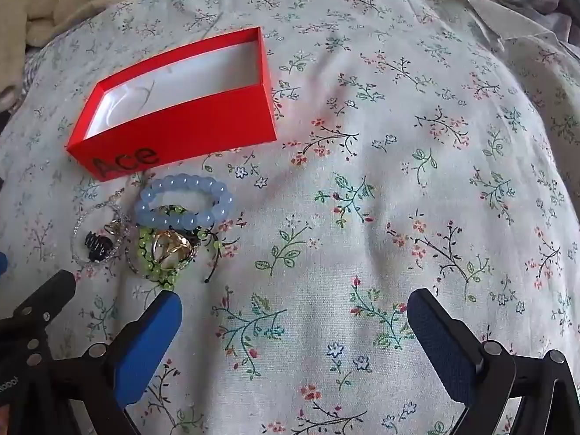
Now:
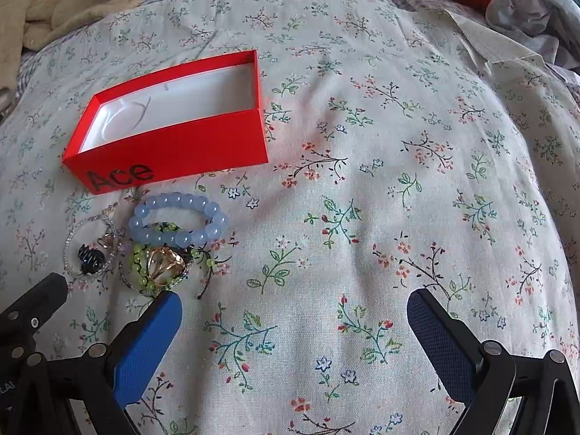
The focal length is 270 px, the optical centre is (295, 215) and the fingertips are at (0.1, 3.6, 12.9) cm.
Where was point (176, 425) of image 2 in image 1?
[183, 414]
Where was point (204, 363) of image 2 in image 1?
[211, 350]
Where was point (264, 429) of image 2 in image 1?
[273, 417]
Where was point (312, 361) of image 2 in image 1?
[323, 347]
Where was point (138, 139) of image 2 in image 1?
[142, 121]
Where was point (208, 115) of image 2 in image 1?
[212, 92]
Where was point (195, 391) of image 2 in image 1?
[201, 379]
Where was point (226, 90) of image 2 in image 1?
[231, 69]
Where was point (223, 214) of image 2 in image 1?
[230, 194]
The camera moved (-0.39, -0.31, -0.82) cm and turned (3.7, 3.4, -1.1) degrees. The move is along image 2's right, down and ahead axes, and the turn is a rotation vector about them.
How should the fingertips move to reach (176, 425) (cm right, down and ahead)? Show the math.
Same point in image 1: (183, 414)
Lens distortion: too large to triangulate
Estimated depth ~ 11.7 cm
Right of the camera ~ -7.4 cm
Down from the camera ~ 13.1 cm
From the fingertips = (right, down, depth) - fingertips = (-7.4, 13.1, 11.7) - (0.1, 3.6, 12.9) = (-7.5, 9.5, -1.2) cm
Would the fingertips close on that exact spot? no
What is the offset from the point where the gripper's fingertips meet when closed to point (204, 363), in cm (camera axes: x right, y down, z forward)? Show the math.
Same point in image 1: (211, 350)
Lens distortion: too large to triangulate
Estimated depth ~ 13.8 cm
Right of the camera ~ -5.5 cm
Down from the camera ~ 9.0 cm
From the fingertips = (right, down, depth) - fingertips = (-5.5, 9.0, 13.8) - (0.1, 3.6, 12.9) = (-5.6, 5.4, 0.9) cm
Would the fingertips close on that exact spot? no
